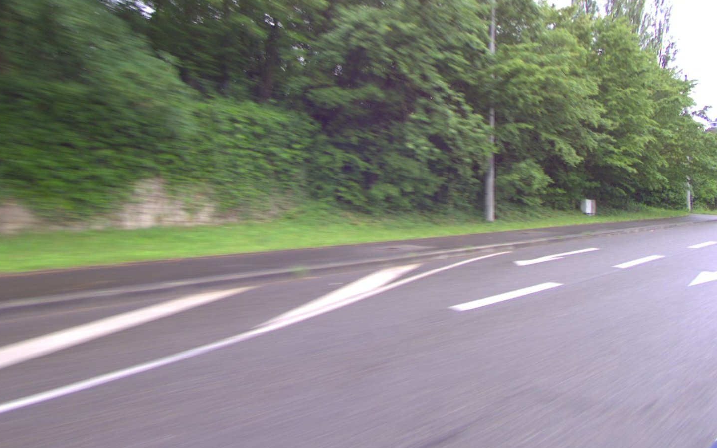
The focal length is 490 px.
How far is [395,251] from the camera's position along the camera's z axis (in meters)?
11.6

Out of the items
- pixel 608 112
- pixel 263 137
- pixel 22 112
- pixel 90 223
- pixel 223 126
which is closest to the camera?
pixel 22 112

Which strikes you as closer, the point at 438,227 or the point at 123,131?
the point at 123,131

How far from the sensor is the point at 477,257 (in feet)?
38.5

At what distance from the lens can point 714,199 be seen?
44301 millimetres

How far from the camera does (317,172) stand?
18306 millimetres

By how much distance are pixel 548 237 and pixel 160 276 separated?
12.2 m

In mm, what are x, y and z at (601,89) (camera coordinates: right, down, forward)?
(13607, -7249, 27895)

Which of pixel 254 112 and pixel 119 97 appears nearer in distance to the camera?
pixel 119 97

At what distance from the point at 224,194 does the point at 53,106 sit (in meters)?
5.46

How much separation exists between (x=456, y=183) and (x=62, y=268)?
16.6 meters

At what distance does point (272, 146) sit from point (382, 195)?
4.36m

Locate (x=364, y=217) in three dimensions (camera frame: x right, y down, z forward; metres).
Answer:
(0.22, -0.24, 18.15)

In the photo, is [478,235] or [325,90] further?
[325,90]

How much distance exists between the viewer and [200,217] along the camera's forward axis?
15536 mm

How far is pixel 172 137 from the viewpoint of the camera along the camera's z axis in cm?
1467

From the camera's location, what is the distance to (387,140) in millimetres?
18895

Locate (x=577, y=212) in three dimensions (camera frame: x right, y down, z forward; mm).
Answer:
(12590, -690, 29048)

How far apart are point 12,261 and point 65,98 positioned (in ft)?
18.4

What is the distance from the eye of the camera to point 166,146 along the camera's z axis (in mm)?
14593

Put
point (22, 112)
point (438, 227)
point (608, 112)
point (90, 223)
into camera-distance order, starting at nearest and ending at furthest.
point (22, 112), point (90, 223), point (438, 227), point (608, 112)

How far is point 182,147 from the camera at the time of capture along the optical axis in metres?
14.8

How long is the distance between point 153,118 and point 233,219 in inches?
160
